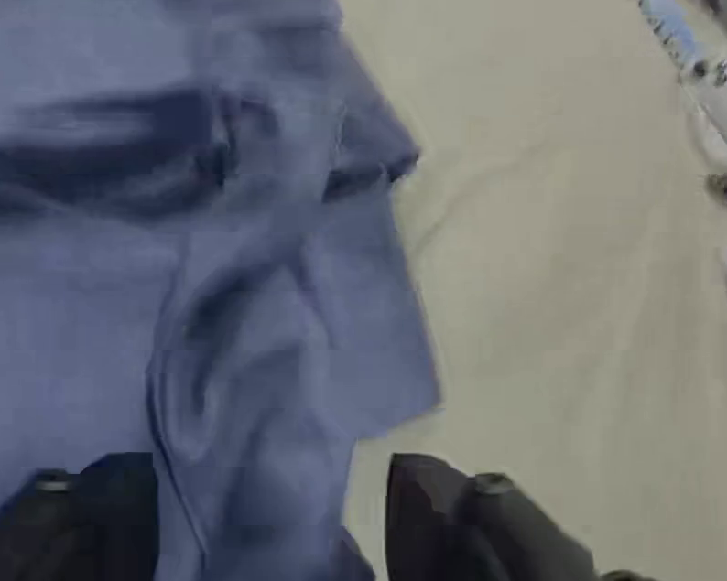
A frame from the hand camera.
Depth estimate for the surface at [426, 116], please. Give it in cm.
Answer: 24.1 cm
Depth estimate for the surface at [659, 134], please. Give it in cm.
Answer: 31.7 cm
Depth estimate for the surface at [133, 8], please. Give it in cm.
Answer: 21.5 cm
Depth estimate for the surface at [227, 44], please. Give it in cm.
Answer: 21.3 cm
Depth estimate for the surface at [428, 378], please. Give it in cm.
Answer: 17.2 cm
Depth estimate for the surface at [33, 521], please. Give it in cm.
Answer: 6.7 cm
